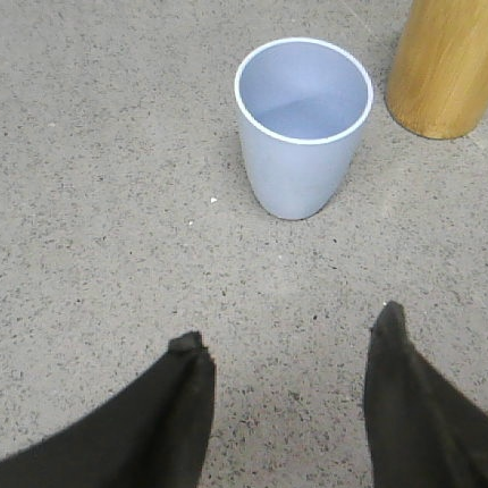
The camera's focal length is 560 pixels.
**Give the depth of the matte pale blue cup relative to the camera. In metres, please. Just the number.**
0.363

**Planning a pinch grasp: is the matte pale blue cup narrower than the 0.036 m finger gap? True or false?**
False.

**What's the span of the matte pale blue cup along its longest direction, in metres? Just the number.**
0.117

